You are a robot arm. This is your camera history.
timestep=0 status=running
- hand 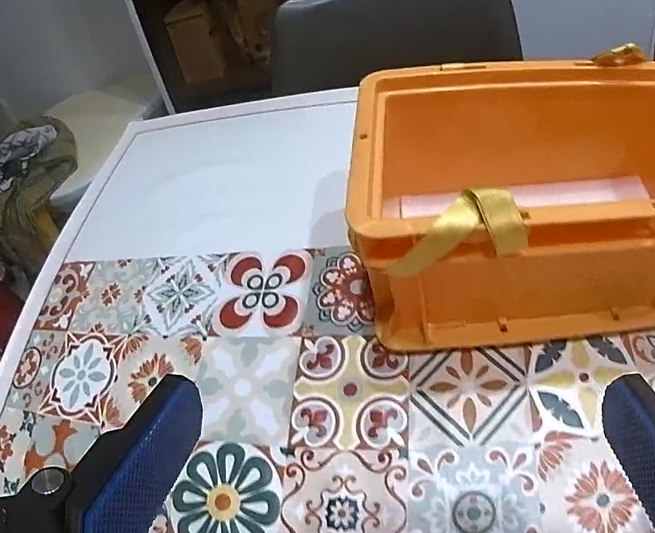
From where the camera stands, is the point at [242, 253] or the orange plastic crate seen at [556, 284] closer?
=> the orange plastic crate seen at [556, 284]
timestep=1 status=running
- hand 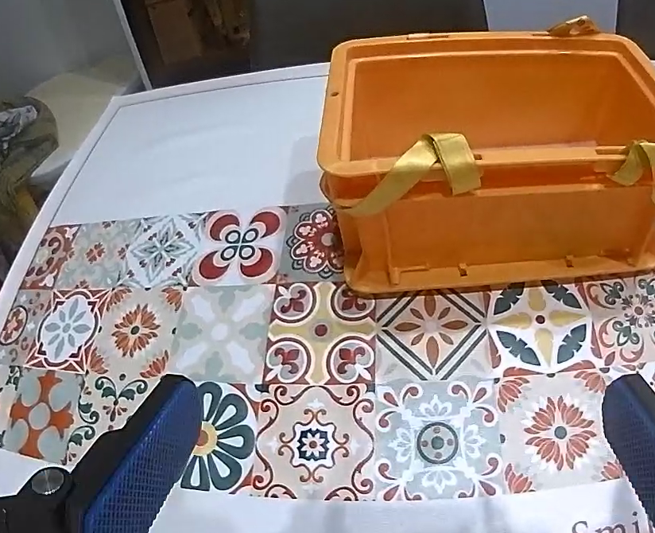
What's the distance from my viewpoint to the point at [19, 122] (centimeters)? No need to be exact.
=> 116 cm
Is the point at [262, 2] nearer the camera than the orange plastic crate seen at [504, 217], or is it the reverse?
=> the orange plastic crate seen at [504, 217]
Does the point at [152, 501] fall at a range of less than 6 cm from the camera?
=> nope
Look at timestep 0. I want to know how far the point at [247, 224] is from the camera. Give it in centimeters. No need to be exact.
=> 52 cm
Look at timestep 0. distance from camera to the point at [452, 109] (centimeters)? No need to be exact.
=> 40 cm
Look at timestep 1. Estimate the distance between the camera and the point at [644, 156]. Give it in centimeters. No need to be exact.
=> 26 cm
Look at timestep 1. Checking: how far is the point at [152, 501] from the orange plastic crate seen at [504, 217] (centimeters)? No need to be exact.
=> 31 cm
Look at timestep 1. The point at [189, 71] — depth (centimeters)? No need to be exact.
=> 126 cm
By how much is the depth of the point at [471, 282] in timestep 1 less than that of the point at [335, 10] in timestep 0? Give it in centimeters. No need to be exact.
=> 26 cm
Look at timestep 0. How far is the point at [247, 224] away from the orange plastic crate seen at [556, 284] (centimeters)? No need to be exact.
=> 33 cm
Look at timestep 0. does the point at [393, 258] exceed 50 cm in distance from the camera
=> nope
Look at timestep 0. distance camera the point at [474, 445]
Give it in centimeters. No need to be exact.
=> 32 cm
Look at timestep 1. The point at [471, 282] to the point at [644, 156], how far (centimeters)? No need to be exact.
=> 18 cm
